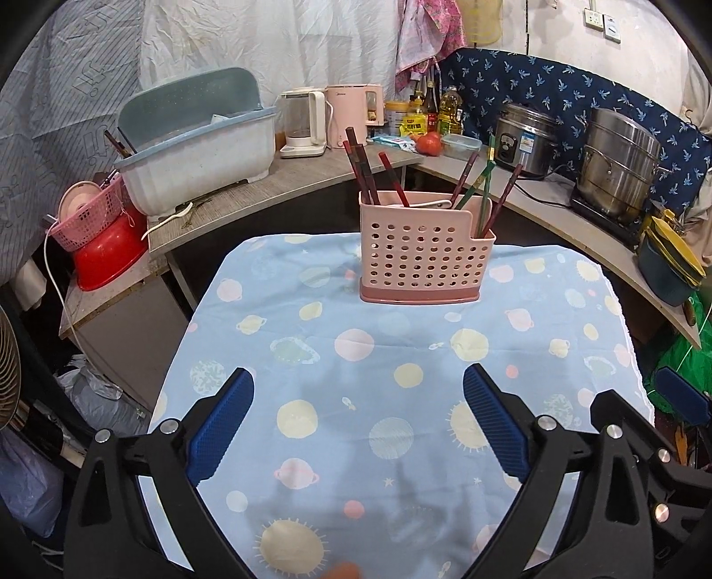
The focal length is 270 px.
Not the pixel distance, the real one: how far is the spot at pixel 504,260 from the pink perforated utensil holder at 423,254?
[A] 7 cm
[B] 22 cm
[C] 4 cm
[D] 12 cm
Answer:
[B]
What's the length of the vector from the spot at pixel 509,338 to the blue dish bin at 200,147?
[A] 34 cm
[B] 68 cm
[C] 137 cm
[D] 275 cm
Answer:
[B]
What is the Euclidean distance between the spot at pixel 559,254 and the rice cooker at 525,133?
[A] 33 cm
[B] 20 cm
[C] 56 cm
Answer:
[C]
In this picture, how far from the camera is the pink perforated utensil holder at 423,254?
[A] 35 cm
[B] 137 cm
[C] 274 cm
[D] 69 cm
Answer:
[A]
Is the spot at pixel 214,356 in excess of 20 cm from the lens?
[A] No
[B] Yes
Answer:
[B]
Need the closer of the blue dish bin at 200,147 and the rice cooker at 525,133 to the camera.
[A] the blue dish bin
[B] the rice cooker
Answer:
[A]
Depth-wise, the spot at pixel 509,338 or the spot at pixel 201,436: which comes first?
[A] the spot at pixel 201,436
[B] the spot at pixel 509,338
Answer:
[A]
